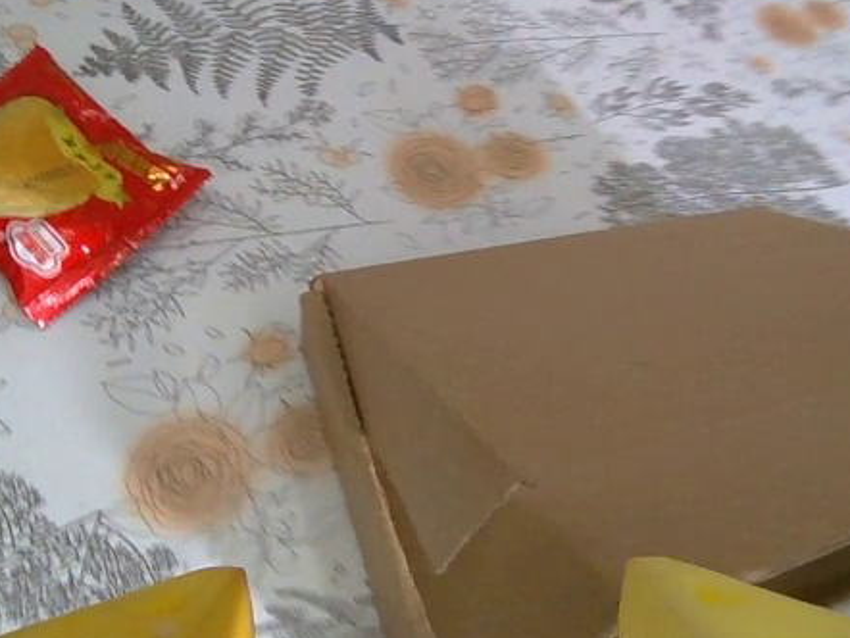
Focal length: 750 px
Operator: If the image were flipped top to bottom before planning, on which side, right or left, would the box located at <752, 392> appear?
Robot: right
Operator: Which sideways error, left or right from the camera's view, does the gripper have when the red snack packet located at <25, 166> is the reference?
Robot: right
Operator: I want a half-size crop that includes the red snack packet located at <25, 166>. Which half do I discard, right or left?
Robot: right
